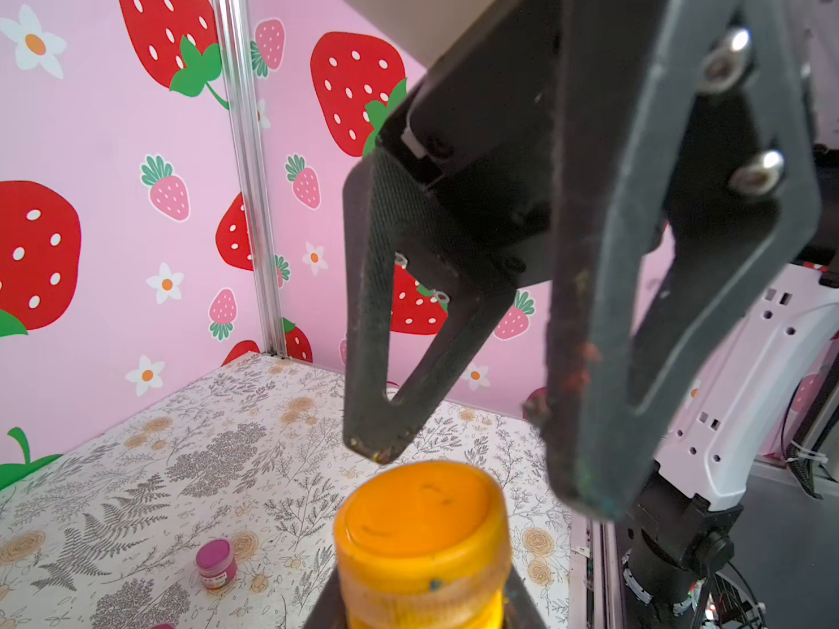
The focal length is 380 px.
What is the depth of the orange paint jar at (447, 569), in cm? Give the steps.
Actual size ≈ 2.9 cm
Edge pixels: (339, 569), (509, 569)
Size in pixels = 509 - 339 = 170 px
Distance from the camera = focal length × actual size / size in pixels = 380 × 2.9 / 170 = 6.5 cm
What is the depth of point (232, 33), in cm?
62.5
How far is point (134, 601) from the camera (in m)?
0.38
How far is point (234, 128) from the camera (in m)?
0.68
